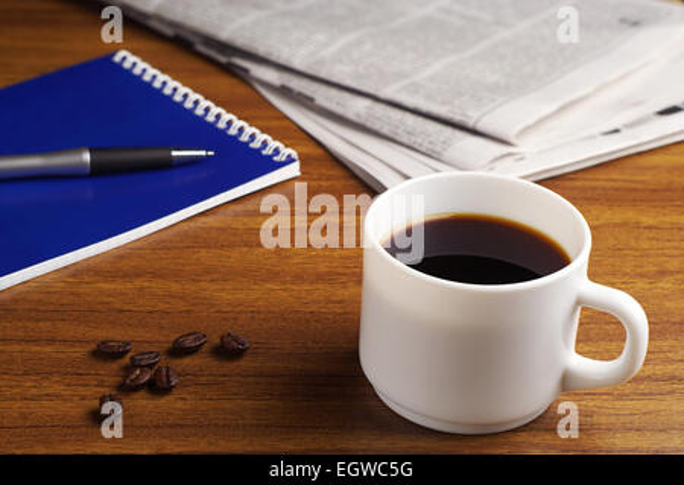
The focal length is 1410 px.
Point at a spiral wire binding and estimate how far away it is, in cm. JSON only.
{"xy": [205, 108], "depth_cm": 74.5}
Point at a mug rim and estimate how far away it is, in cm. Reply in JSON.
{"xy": [470, 285], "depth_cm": 47.9}
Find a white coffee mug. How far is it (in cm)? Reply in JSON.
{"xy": [484, 323], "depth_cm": 48.4}
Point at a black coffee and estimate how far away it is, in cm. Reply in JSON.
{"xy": [481, 250], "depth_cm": 53.3}
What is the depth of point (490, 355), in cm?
49.0
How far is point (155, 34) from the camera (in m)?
0.852
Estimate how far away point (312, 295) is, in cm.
59.4
